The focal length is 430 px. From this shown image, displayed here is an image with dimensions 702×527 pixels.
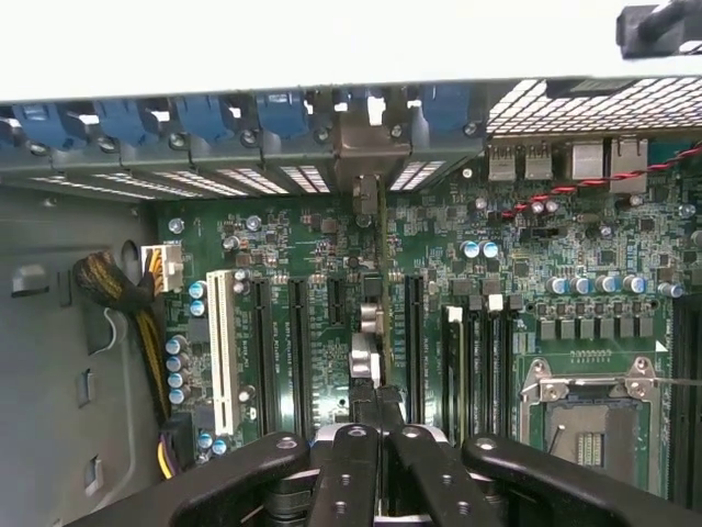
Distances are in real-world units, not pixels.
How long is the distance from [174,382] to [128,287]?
7.9 centimetres

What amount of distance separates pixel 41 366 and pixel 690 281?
30.2cm

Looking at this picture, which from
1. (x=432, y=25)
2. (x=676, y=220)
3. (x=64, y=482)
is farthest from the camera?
(x=676, y=220)

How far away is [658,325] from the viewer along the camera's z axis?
23.0 centimetres

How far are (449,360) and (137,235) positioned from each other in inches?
6.94

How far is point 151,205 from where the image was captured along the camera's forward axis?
0.756 ft

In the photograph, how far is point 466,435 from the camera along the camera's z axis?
0.763ft

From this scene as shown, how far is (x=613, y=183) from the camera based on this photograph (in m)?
0.20

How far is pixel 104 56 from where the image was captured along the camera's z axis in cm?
7.8

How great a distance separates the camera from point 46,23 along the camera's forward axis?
0.08 m

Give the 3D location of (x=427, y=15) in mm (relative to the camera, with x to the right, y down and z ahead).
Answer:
(14, -45, 77)

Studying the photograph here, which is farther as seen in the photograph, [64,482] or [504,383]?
[504,383]

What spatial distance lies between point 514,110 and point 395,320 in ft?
0.39

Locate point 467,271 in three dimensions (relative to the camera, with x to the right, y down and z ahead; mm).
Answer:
(63, 1, 230)

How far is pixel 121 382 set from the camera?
8.06 inches

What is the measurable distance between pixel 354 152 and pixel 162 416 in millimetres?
191

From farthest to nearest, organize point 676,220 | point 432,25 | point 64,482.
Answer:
point 676,220 → point 64,482 → point 432,25

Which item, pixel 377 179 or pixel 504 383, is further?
pixel 504 383

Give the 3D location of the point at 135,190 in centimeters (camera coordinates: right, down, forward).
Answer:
(-8.8, -3.2, 17.7)

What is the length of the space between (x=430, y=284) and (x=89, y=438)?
6.79 inches

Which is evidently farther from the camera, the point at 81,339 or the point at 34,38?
the point at 81,339

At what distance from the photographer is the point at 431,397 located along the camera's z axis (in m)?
0.23

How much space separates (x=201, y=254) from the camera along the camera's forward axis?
0.23 m
